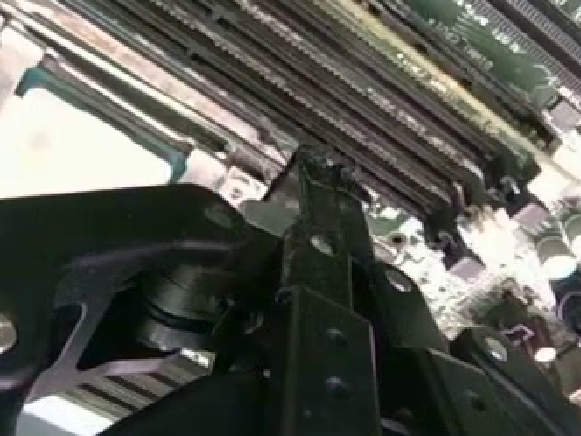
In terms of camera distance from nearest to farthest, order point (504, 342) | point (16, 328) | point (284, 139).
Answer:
1. point (16, 328)
2. point (504, 342)
3. point (284, 139)

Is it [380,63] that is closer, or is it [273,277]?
[273,277]

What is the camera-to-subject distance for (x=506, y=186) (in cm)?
15.9

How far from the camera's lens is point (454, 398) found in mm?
89

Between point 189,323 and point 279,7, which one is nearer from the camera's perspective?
point 189,323

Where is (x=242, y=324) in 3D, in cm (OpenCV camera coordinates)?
(-0.8, 1.7, 11.3)

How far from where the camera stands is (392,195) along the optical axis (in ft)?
0.567

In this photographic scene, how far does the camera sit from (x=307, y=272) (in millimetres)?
109

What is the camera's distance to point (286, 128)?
0.166 meters

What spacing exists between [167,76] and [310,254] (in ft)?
0.214

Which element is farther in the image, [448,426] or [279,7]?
[279,7]

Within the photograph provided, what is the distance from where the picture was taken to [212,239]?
0.342 ft

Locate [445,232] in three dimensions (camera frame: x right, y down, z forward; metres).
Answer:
(0.037, 0.003, 0.168)

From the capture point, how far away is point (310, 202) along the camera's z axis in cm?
13.6

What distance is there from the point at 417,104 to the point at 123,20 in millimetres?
68

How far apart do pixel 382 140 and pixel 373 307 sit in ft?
0.193

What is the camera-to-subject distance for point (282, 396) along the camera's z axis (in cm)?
7.7

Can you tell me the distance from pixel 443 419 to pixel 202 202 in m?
0.049

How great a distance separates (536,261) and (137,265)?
12.8cm

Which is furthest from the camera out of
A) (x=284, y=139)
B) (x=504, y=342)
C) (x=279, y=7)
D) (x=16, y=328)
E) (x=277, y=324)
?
(x=284, y=139)

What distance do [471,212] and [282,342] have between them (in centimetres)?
8.8

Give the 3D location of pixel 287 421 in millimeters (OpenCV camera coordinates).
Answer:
(0, 22, 73)

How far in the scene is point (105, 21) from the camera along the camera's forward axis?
0.492 ft
